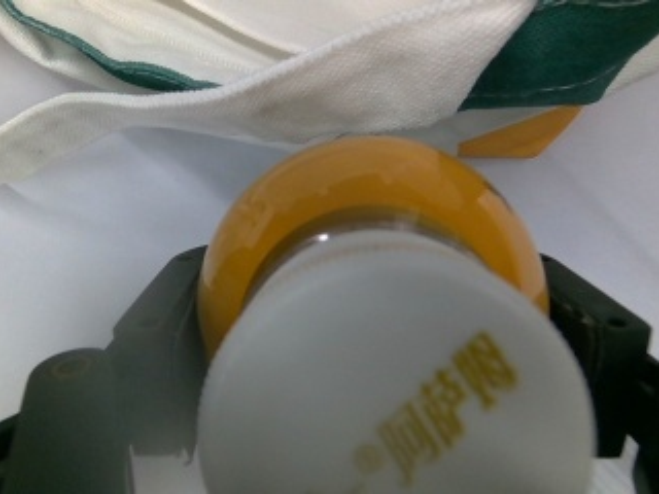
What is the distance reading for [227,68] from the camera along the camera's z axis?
12.1cm

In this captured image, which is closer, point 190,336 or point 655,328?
point 190,336

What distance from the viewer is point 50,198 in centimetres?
21.1

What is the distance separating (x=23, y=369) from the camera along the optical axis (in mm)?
224

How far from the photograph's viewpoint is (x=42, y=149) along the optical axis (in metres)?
0.153

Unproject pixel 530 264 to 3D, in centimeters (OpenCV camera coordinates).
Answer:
(3.7, 0.3, 8.3)

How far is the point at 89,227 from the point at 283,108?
0.160m

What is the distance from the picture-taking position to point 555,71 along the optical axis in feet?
0.309

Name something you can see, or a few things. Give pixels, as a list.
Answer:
- bottle [365, 217]

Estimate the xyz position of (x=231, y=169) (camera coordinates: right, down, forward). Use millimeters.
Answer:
(-45, -35, 203)

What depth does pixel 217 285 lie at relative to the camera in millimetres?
79

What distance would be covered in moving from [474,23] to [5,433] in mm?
99

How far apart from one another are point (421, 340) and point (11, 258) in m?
0.236

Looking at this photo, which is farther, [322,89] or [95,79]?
[95,79]

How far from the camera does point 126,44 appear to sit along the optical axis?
0.379 ft

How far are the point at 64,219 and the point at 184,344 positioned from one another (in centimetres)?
17.3

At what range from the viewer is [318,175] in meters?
0.077

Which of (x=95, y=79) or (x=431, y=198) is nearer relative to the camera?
(x=431, y=198)
